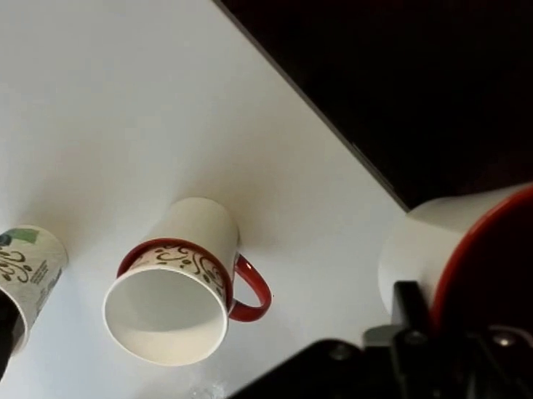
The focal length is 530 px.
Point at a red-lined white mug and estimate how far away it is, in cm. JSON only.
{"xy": [173, 307], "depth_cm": 41.0}
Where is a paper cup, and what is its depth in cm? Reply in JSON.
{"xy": [18, 262], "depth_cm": 43.1}
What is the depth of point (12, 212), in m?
0.492
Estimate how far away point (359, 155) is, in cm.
48.0
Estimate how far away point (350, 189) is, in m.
0.491
